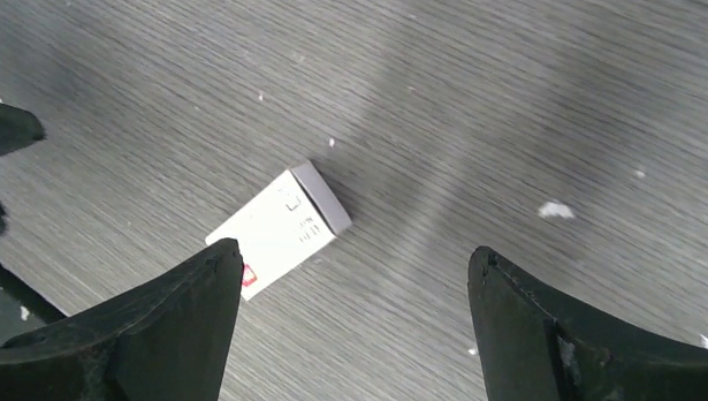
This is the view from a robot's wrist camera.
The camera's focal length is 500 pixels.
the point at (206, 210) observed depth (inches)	8.8
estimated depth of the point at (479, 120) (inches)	6.5
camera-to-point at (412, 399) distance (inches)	8.0
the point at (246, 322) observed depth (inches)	9.1
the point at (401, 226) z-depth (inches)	7.3
